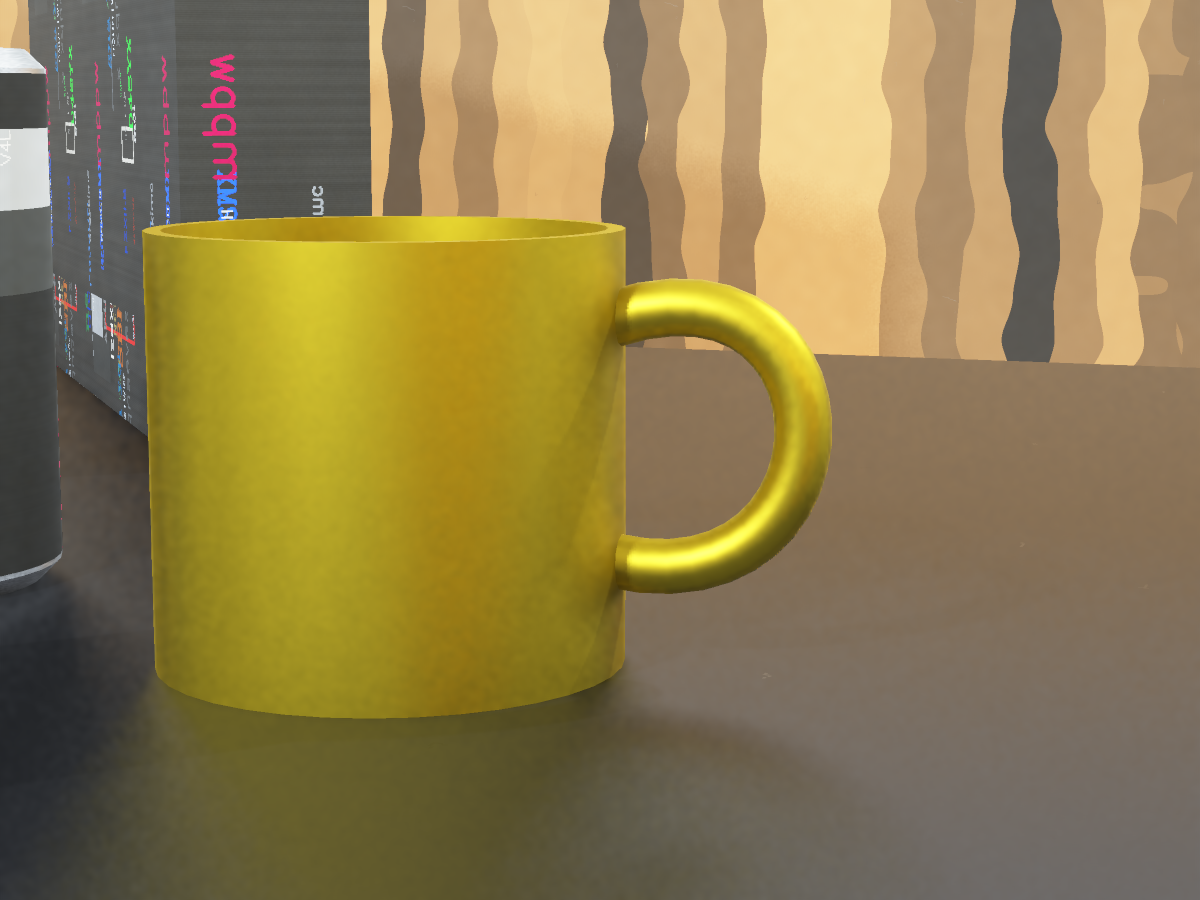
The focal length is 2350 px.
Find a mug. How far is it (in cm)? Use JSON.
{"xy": [425, 458], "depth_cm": 37.8}
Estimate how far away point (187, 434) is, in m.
0.39
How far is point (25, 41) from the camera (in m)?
1.41
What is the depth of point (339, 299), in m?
0.37
